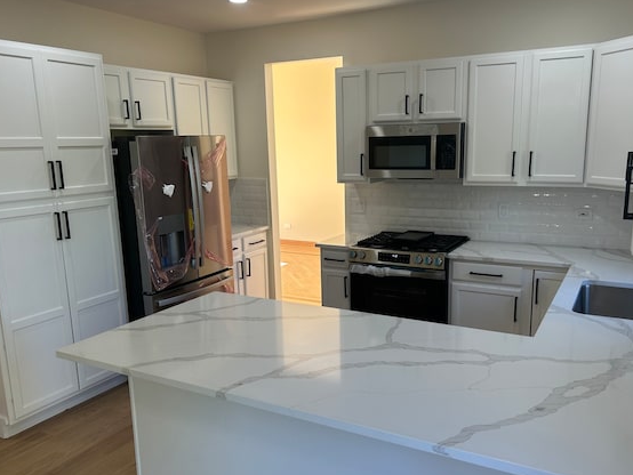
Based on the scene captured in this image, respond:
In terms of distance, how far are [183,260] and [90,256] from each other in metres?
0.61

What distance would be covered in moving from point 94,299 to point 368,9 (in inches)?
119

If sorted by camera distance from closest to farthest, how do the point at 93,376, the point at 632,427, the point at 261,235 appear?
the point at 632,427 → the point at 93,376 → the point at 261,235

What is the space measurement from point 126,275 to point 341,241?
1625mm

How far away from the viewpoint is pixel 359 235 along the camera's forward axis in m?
4.40

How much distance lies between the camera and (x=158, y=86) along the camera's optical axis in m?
4.21

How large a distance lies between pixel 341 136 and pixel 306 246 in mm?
4122

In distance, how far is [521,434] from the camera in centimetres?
132

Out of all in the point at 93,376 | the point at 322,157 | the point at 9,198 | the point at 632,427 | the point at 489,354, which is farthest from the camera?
the point at 322,157

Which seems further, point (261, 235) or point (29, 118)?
point (261, 235)

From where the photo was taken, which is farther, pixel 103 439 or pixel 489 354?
pixel 103 439

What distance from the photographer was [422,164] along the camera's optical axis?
12.5 ft

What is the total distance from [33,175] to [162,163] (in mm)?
790

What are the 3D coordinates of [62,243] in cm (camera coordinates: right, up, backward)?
(-160, -4, -338)

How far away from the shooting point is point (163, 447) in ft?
7.48

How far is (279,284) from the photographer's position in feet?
17.3

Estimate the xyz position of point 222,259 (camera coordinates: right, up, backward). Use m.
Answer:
(-0.75, -0.18, -4.21)

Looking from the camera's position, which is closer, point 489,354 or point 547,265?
point 489,354

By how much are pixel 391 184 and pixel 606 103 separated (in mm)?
1721

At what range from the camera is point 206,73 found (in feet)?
17.0

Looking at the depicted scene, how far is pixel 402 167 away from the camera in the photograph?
387cm

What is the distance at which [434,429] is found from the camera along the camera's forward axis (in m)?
1.35

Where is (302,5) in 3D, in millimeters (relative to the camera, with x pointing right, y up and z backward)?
(-105, 1755, -4013)
